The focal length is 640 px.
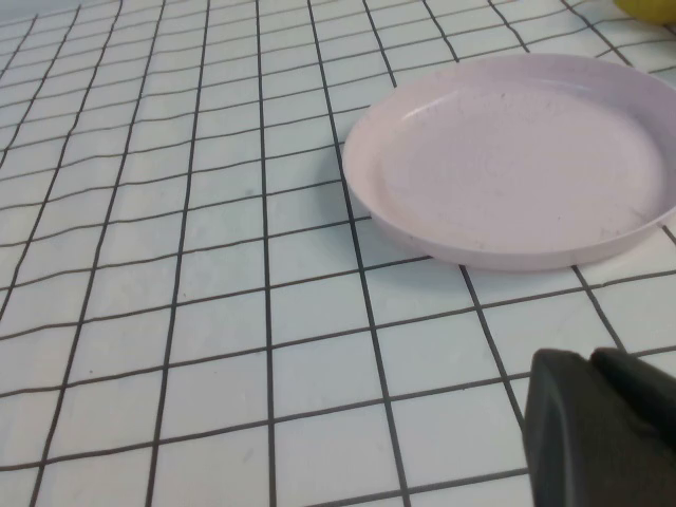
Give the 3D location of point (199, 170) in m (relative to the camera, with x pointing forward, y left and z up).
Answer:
(0.407, 0.086, 0.058)

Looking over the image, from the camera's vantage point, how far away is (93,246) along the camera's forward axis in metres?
0.367

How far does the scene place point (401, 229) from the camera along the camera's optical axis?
0.298m

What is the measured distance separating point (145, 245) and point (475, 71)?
0.229 m

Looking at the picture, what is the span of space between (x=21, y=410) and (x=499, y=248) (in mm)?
232

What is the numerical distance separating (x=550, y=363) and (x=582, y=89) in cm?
32.2

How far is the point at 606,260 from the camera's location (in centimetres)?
29.1

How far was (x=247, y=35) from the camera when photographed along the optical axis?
544 mm

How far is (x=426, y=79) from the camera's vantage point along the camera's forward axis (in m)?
0.401

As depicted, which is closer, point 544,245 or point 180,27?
point 544,245

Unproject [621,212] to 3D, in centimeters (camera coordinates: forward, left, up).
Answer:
(30.8, -13.8, 2.4)

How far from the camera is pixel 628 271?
28.4cm

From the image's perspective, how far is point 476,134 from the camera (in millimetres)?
375

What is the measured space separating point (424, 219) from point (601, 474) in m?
0.266

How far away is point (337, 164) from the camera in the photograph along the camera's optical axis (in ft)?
1.264

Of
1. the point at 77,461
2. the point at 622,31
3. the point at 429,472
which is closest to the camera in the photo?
the point at 429,472

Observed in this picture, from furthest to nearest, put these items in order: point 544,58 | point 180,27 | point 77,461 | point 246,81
1. point 180,27
2. point 246,81
3. point 544,58
4. point 77,461

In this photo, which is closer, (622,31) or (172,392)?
(172,392)

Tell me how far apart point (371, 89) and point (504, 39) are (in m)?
0.105

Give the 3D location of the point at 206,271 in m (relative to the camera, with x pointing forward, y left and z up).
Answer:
(0.334, 0.067, -0.005)

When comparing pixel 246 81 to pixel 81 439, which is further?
pixel 246 81

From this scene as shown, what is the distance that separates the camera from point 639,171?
1.070ft

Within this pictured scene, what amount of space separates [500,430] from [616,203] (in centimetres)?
14.0
